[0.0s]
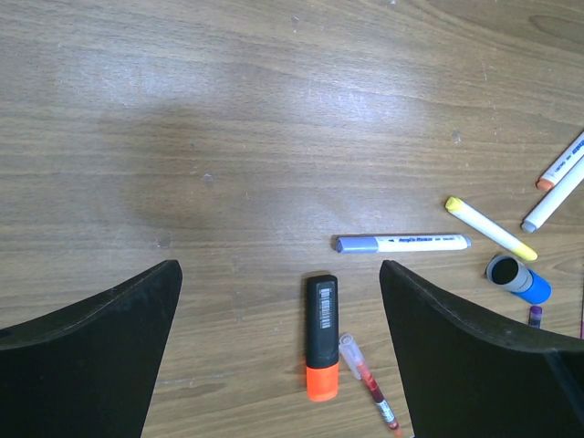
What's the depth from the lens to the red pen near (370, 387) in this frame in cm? 31.8
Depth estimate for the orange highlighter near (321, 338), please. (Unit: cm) 27.5
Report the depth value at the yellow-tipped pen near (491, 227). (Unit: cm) 30.9
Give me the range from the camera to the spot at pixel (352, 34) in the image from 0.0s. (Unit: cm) 23.2
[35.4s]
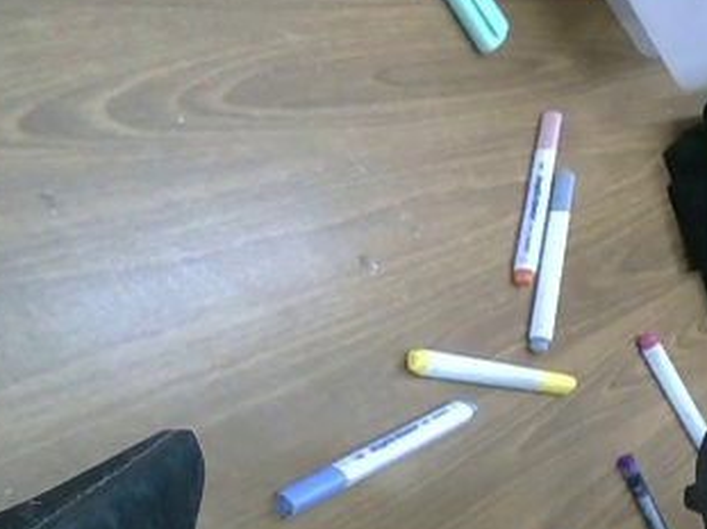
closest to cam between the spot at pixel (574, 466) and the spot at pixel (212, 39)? spot at pixel (212, 39)
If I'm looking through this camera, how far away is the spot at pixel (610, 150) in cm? 60.5
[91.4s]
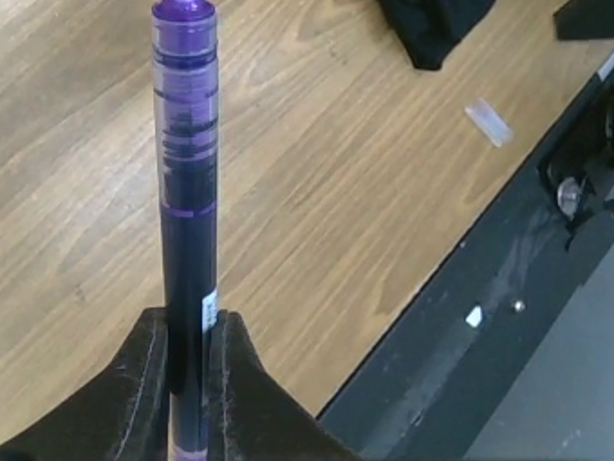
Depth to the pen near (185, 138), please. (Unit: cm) 10.8
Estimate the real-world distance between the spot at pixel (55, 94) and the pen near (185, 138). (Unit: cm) 24.1
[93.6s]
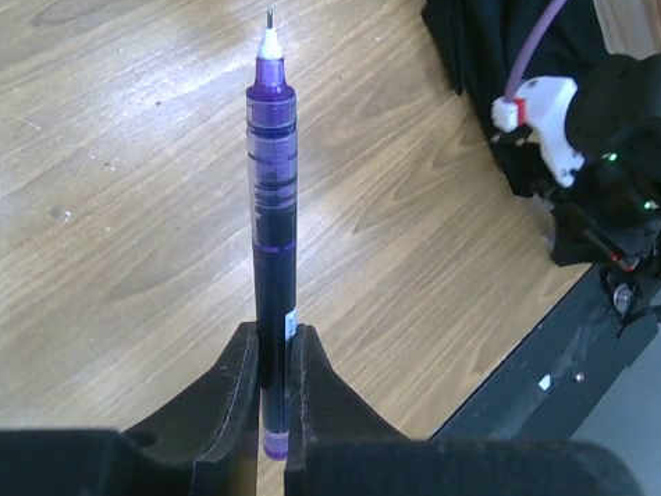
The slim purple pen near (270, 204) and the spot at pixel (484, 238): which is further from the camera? spot at pixel (484, 238)
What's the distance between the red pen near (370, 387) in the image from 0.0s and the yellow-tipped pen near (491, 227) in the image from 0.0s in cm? 17.7
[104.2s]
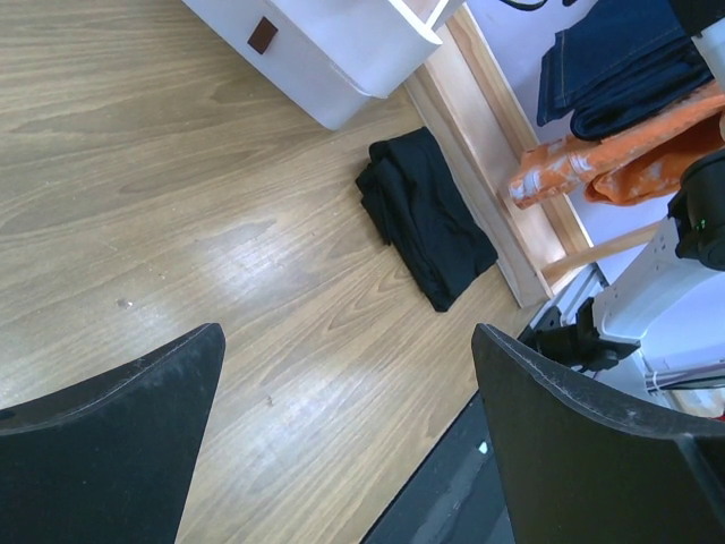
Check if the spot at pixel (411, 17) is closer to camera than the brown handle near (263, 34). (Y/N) Y.
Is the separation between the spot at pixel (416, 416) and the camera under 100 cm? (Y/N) Y.
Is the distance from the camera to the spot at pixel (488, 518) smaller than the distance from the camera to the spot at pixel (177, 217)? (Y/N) N.
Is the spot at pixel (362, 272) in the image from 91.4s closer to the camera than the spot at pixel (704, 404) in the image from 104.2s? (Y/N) Y.
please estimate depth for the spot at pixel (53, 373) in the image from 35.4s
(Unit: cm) 33.9
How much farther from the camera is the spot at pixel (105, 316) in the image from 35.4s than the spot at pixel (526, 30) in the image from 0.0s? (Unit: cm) 8.2
